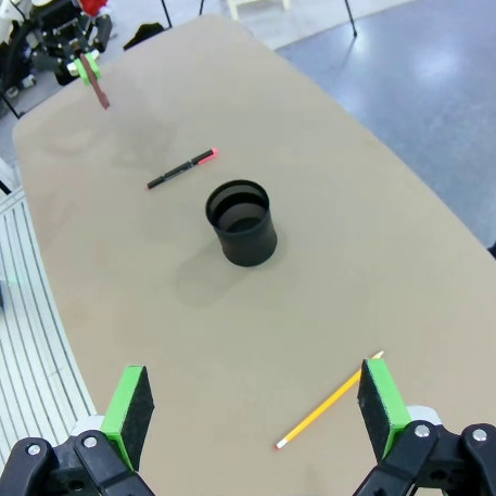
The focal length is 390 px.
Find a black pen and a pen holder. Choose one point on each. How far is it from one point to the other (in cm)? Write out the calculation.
Black pen: pixel (211, 153), depth ~ 65.9 cm
Pen holder: pixel (238, 207), depth ~ 55.5 cm
Difference across the image ~ 12.0 cm
Depth difference = 65.9 - 55.5 = 10.4 cm
Distance = sqrt(difference across the image**2 + depth difference**2) = sqrt(12.0**2 + 10.4**2) = 15.9 cm
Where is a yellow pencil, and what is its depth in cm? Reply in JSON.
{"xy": [300, 429], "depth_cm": 45.3}
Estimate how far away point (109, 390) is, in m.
0.515
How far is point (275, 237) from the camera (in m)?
0.554
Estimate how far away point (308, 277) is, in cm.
54.3
